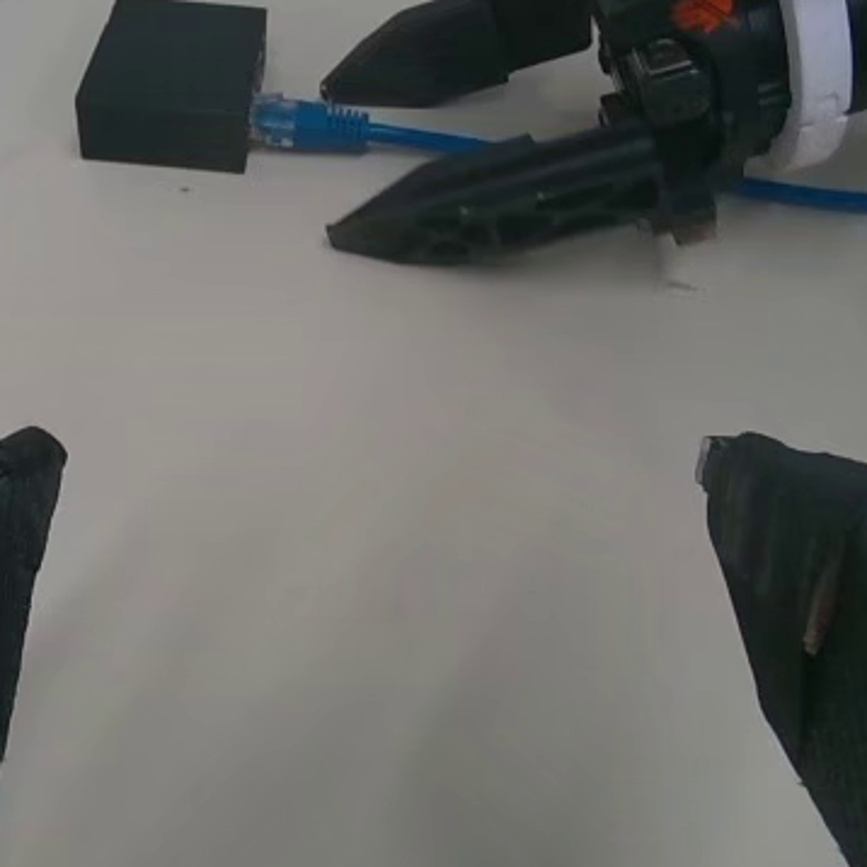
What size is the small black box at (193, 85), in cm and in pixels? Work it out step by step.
Actual size ≈ 4.6 cm
Endpoints: (85, 75), (258, 91)
Apparent size = sqrt((258 - 85)^2 + (91 - 75)^2) = 174 px
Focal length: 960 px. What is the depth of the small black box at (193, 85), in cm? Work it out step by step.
Distance from the camera = focal length * actual size / apparent size = 960 * 4.6 / 174 = 25.4 cm
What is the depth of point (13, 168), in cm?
25.7
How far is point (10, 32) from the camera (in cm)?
29.9
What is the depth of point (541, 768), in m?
0.156
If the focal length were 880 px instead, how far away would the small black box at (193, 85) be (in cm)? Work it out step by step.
Distance from the camera = focal length * actual size / apparent size = 880 * 4.6 / 174 = 23.3 cm
